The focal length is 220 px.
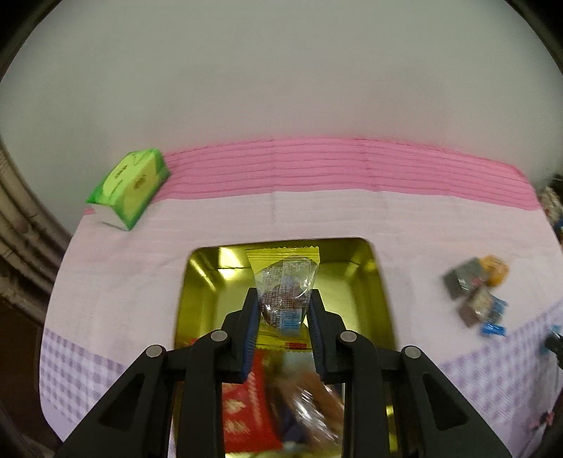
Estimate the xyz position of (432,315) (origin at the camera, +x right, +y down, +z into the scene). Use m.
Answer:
(0.170, 0.087, 0.191)

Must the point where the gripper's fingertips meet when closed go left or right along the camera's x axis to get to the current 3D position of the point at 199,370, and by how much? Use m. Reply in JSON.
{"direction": "left", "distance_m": 0.027}

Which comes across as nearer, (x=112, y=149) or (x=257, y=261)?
(x=257, y=261)

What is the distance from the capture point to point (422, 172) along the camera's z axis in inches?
12.80

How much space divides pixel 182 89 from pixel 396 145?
0.42 m

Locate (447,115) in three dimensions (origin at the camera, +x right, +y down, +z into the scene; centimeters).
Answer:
(34.5, -25.8, 29.8)

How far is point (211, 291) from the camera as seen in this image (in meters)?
0.22

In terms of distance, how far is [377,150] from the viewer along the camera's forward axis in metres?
0.35

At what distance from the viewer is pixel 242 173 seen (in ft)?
1.11

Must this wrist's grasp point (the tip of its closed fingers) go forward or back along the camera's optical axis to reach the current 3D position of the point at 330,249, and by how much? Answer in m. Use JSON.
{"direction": "forward", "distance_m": 0.079}

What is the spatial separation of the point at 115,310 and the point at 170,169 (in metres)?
0.27

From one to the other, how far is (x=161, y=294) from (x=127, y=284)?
6.3 cm

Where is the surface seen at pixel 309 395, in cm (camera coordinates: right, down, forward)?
(2.1, 12.1, 13.5)

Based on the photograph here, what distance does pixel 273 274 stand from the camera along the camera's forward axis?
0.386 feet

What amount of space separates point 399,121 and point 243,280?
403mm

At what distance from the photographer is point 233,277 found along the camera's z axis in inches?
8.97

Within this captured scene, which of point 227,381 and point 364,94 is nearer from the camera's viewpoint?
point 227,381

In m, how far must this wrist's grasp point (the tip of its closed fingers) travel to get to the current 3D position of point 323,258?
0.10

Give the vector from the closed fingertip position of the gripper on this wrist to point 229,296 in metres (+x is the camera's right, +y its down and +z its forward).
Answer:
(-0.055, 0.026, 0.088)

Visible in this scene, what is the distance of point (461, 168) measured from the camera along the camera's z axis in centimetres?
33.5

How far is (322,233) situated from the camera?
0.26 metres

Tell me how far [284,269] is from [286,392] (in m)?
0.10

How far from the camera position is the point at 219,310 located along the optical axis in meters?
0.21

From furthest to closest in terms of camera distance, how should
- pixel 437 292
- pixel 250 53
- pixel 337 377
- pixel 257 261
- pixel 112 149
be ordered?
pixel 112 149, pixel 250 53, pixel 437 292, pixel 257 261, pixel 337 377

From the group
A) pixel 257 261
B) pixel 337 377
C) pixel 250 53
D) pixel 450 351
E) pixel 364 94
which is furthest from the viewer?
pixel 364 94

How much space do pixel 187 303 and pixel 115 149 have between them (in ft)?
1.46

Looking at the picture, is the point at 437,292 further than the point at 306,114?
No
